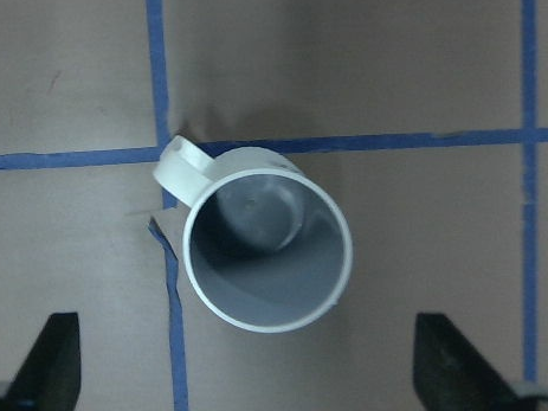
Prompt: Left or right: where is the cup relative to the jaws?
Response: Right.

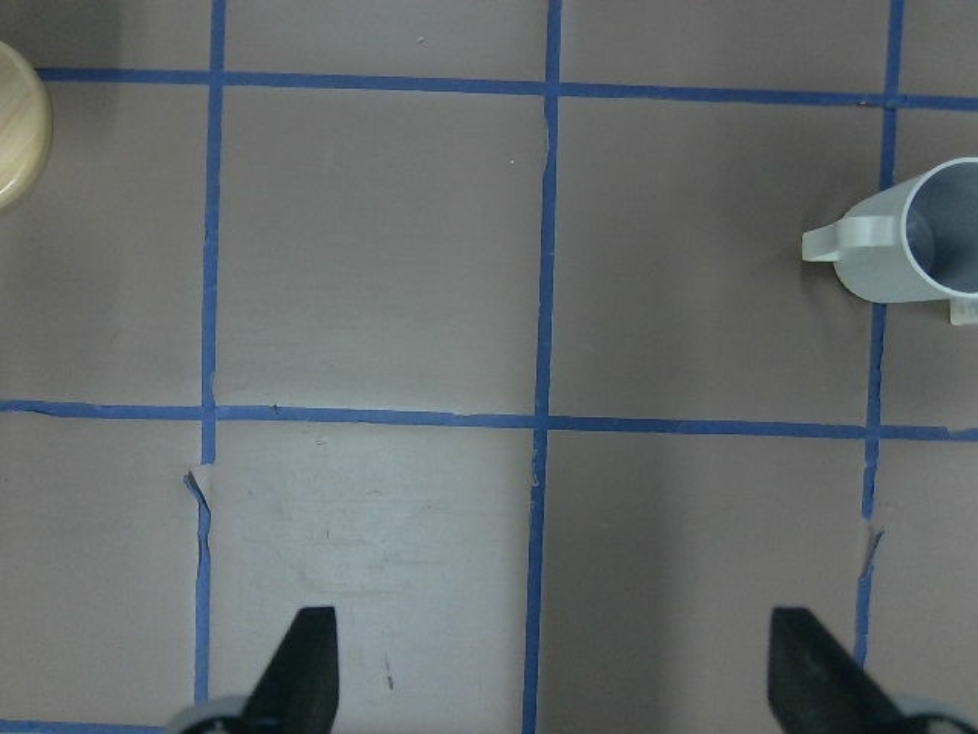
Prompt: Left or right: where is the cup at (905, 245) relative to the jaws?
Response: Right.

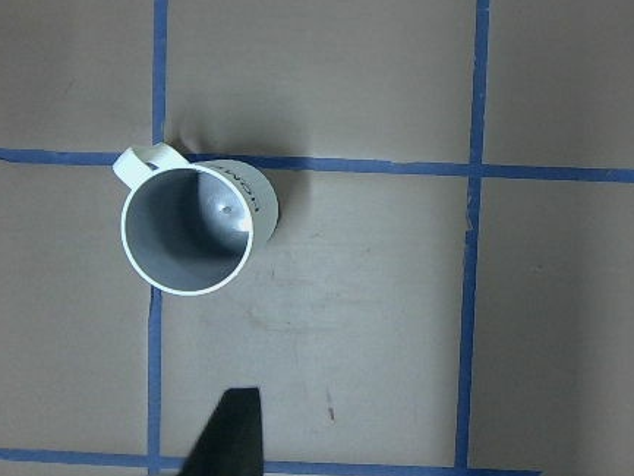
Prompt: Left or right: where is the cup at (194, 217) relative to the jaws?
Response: Left.

